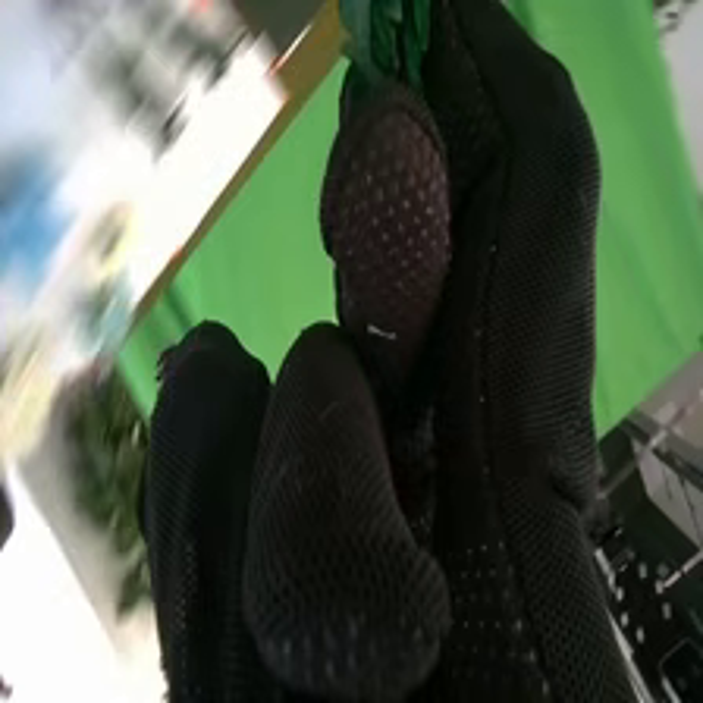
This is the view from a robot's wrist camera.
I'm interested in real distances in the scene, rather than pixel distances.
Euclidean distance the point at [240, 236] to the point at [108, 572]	87 in
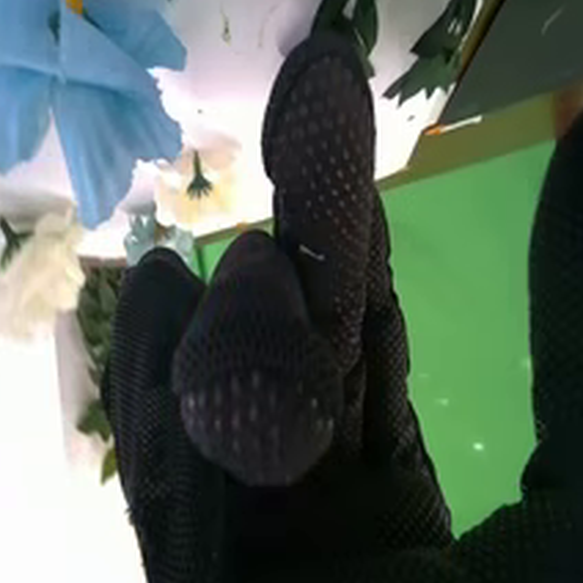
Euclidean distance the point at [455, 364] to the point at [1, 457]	127 in
